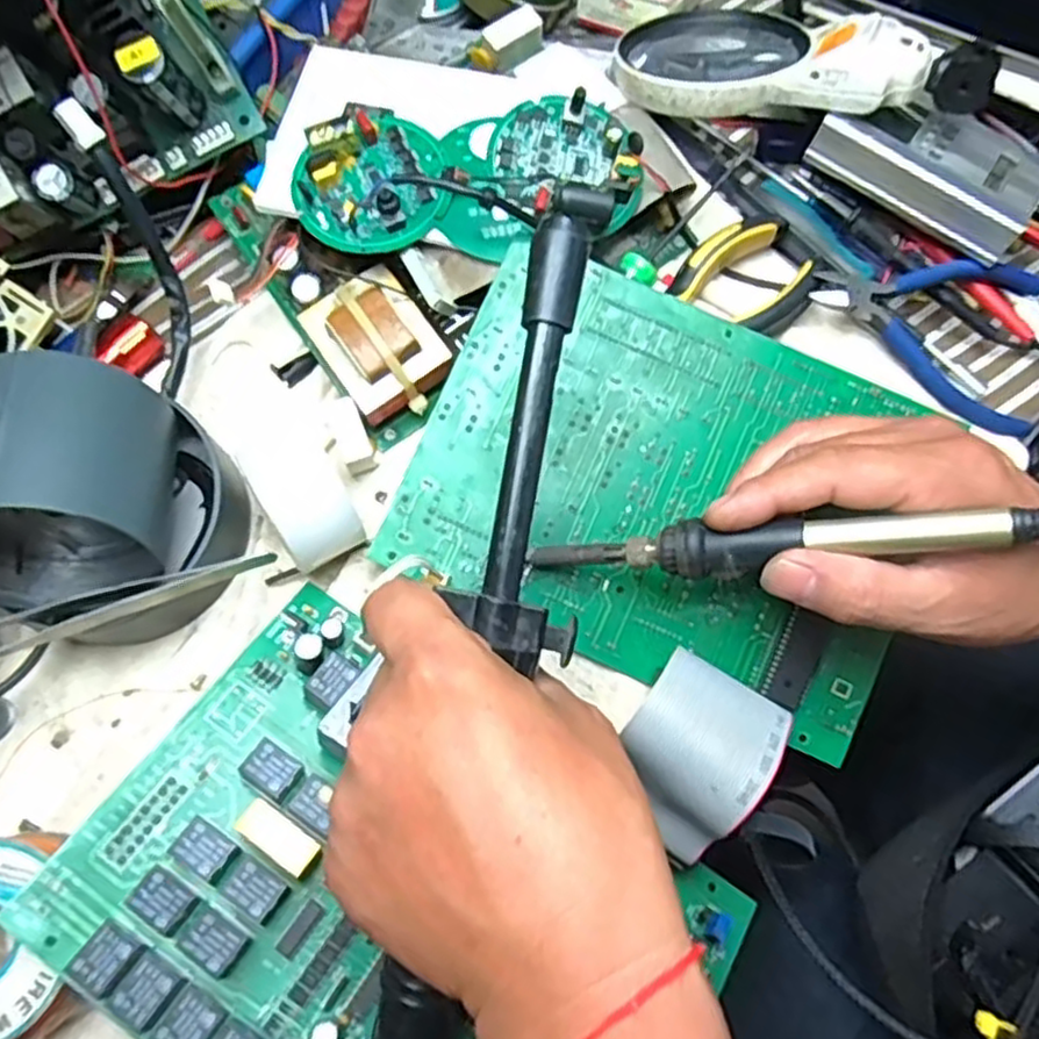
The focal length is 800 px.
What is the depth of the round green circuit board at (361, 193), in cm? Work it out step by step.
Endpoints: (291, 196), (450, 196)
Actual span ≈ 7.1 cm
Span in the image = 450 - 291 = 159 px
Distance from the camera = focal length × actual span / span in the image = 800 × 7.1 / 159 = 35.7 cm
